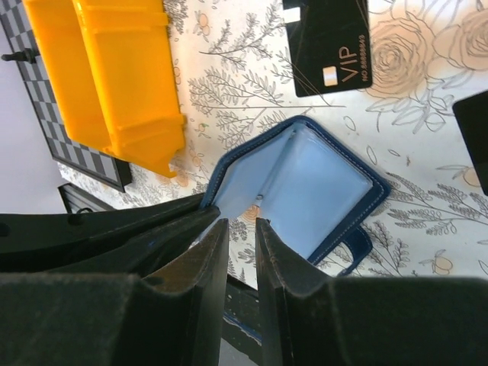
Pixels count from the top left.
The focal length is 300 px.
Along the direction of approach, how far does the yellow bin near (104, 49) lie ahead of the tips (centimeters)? about 14.6 cm
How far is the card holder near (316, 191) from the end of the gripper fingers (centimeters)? about 8.7 cm
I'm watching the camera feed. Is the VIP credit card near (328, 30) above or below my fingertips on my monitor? above
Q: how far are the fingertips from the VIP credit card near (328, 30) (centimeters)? about 12.8 cm
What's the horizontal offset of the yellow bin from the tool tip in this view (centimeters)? 10.7 cm left
